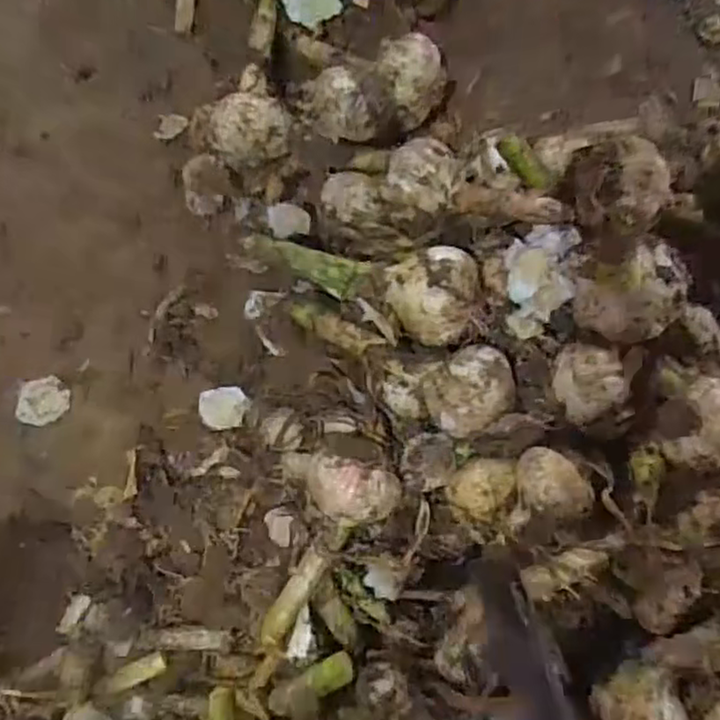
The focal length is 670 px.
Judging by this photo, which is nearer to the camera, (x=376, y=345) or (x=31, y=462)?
(x=376, y=345)

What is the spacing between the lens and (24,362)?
490 mm

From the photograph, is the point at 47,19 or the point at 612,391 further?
the point at 47,19

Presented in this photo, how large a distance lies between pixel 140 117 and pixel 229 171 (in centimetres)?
8.8

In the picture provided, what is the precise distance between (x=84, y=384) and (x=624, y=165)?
0.383 metres

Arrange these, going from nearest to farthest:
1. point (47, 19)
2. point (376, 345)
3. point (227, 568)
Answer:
point (376, 345), point (227, 568), point (47, 19)

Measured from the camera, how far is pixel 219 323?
0.485m

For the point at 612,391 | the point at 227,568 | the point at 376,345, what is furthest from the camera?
the point at 227,568

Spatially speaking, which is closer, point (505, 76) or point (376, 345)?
point (376, 345)

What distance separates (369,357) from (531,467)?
0.117 meters

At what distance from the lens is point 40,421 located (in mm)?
481

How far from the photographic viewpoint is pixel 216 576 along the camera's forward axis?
45.8 cm

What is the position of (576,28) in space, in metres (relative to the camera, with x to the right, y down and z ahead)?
(0.157, -0.240, 0.487)

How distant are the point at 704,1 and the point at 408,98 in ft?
0.733

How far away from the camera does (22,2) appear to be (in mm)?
509

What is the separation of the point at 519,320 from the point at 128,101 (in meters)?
0.330

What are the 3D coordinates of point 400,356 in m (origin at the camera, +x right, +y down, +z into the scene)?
(0.025, -0.002, 0.413)

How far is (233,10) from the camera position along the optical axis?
50.9cm

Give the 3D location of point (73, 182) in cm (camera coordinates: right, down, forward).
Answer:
(-21.4, -13.3, 50.3)

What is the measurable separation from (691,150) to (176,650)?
19.00 inches

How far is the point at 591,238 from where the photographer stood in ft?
1.253

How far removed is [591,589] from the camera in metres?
0.347

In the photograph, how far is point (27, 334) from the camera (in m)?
0.493
